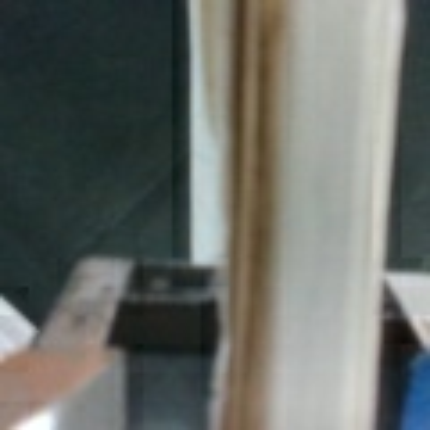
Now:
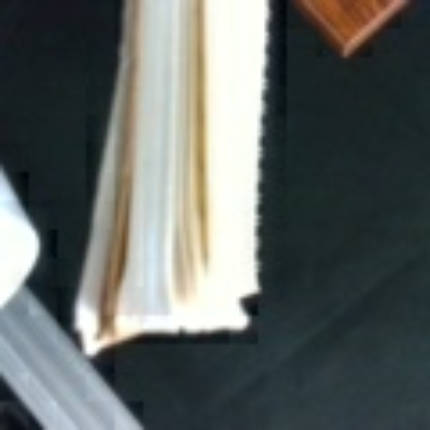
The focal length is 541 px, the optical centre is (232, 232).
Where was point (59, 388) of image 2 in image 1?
out of view
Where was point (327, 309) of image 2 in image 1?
[156, 172]
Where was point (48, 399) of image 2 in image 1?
out of view
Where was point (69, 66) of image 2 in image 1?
out of view
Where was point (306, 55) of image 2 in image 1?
out of view
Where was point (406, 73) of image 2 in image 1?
out of view
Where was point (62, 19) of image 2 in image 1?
out of view
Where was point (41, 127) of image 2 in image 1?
out of view
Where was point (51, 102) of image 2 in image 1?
out of view
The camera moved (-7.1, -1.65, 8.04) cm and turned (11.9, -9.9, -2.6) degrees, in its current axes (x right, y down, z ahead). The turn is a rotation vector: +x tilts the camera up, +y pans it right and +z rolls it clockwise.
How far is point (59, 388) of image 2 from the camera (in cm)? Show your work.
Match in image 1: out of view, so can't triangulate
Estimated depth ≈ 47.4 cm
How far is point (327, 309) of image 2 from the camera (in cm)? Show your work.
Match in image 1: (156, 172)
Lens distortion: small
With the camera's turn undone = (156, 172) rotated by (-11.9, 9.9, 2.6) degrees = (251, 284)
Parallax in x = 251 − 327 = -76 px
Pixels from centre = 251 − 232 = 19 px
Depth = (focal length × move right − pixels from centre × move ahead) / parallax = (541 × (-7.1) − 19 × 8.04) / (-76) = (-3841.1 − 152.76) / (-76) = -3993.86 / (-76) = 52.6 cm
